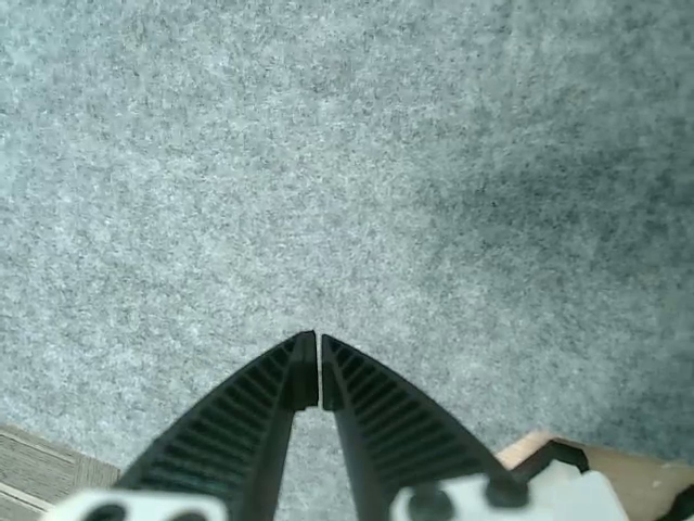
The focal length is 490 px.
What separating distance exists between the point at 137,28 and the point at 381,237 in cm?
13.5

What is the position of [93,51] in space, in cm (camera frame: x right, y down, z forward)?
(-10.9, -9.1, 21.3)

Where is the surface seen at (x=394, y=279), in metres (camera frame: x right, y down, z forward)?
(0.020, 0.008, 0.202)

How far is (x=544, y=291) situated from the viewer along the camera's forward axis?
188mm

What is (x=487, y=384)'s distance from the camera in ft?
0.649

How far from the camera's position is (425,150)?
0.190m

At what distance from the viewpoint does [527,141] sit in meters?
0.182

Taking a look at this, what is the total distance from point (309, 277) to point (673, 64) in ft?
0.505

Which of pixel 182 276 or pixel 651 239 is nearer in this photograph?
pixel 651 239

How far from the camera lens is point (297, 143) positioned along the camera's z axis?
0.201 m

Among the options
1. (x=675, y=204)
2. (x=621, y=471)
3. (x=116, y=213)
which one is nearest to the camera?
(x=675, y=204)

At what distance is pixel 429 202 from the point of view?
0.634 feet

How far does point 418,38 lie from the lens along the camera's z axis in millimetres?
184

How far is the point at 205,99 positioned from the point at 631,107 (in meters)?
0.163

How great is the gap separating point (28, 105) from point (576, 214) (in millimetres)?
241

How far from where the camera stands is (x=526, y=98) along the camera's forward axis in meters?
0.179

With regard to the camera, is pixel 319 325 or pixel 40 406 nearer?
pixel 319 325

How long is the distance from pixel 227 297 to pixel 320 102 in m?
0.094

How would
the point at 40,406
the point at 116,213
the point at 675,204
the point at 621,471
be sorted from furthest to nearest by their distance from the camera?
the point at 40,406
the point at 116,213
the point at 621,471
the point at 675,204

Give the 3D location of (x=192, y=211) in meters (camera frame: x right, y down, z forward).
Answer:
(-0.067, -0.022, 0.217)

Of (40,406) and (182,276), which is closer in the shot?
(182,276)

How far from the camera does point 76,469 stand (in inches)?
44.75

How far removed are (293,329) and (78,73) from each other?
147mm
